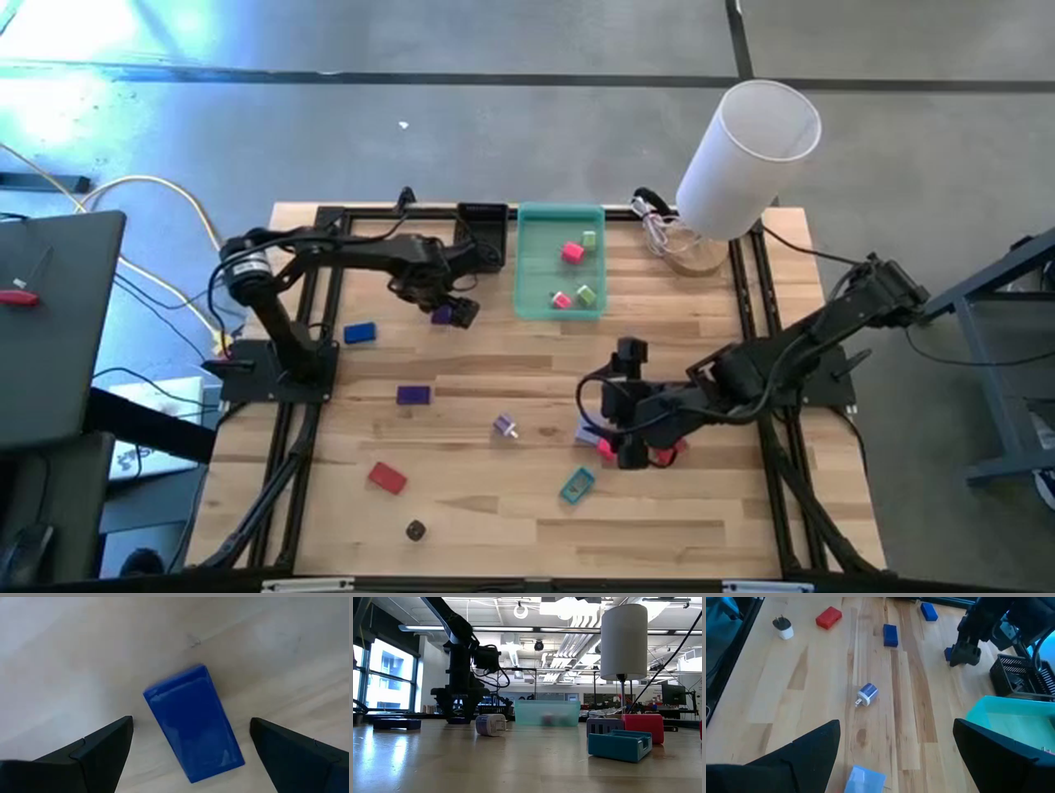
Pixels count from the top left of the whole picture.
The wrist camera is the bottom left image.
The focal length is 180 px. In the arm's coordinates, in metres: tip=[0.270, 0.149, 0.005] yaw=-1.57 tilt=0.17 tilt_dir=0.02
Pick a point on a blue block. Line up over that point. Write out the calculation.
Blue block: at (193, 730)
Spot straight below the gripper: (192, 727)
Offset right in the picture ≈ -0.001 m
Offset up in the picture ≈ 0.005 m
Picture right, in the arm's axes = (cos(yaw), sin(yaw)) = (cos(-1.57), sin(-1.57)) = (0.001, -1.000)
Picture up, in the arm's axes = (-sin(yaw), cos(yaw)) = (1.000, 0.001)
Move = offset right · picture right + offset up · picture up = -0.001 · (0.001, -1.000) + 0.005 · (1.000, 0.001) = (0.005, 0.001) m
New position = tip + move = (0.270, 0.149) + (0.005, 0.001) = (0.275, 0.150) m
Distance to move = √(0.005² + 0.001²) = 0.005 m
Already lined up (within 0.02 m)? 0.005 < 0.02, so yes
